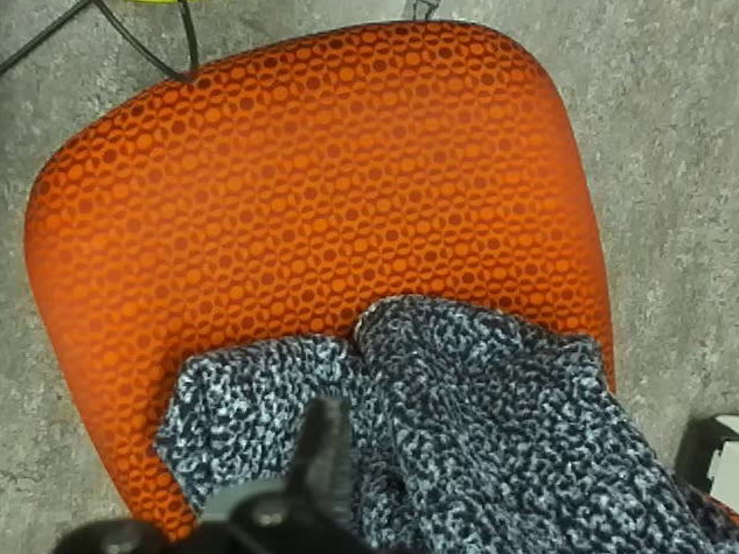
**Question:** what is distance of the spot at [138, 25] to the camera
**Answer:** Roughly 117.5 cm.

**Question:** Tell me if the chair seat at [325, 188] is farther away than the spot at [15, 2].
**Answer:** No.

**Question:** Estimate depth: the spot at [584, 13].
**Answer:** Close to 124.0 cm.

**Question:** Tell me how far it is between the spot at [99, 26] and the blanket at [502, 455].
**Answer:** Roughly 86.4 cm in a straight line.

